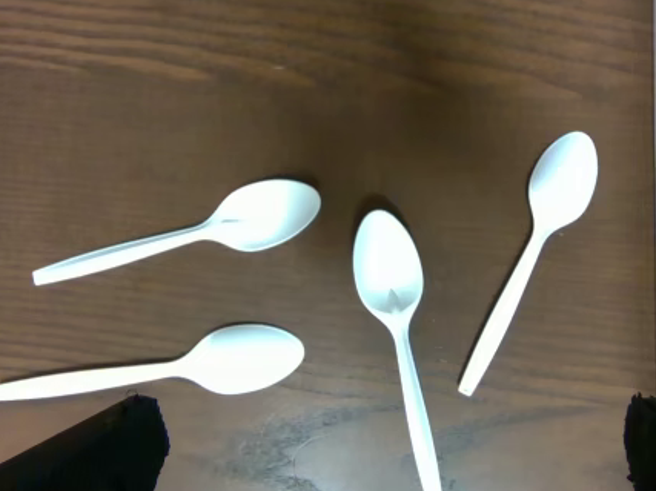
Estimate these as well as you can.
Depth reading at pixel (x=544, y=92) (cm)? Answer in a sentence.
=> Its depth is about 28.9 cm.
distance camera pixel (x=308, y=451)
Answer in cm. Tell me briefly.
=> Approximately 27.8 cm.
Calculate the distance from pixel (x=544, y=92) to pixel (x=292, y=204). Answer in cm. Answer in a sentence.
=> It's about 16.6 cm.
39 cm — is pixel (x=119, y=106) closer than that to the camera? (yes/no)
=> Yes
distance camera pixel (x=277, y=237)
Answer in cm. Tell me briefly.
=> About 28.4 cm.
Where along the depth axis is pixel (x=292, y=204), counting from the camera (cm)? Tell me briefly.
=> About 28.2 cm.
is the camera less than 17 cm away from pixel (x=208, y=54)
(yes/no)
=> No
What's the depth of pixel (x=3, y=425) in this frame (cm)? Answer in a sentence.
=> It's 29.4 cm away.
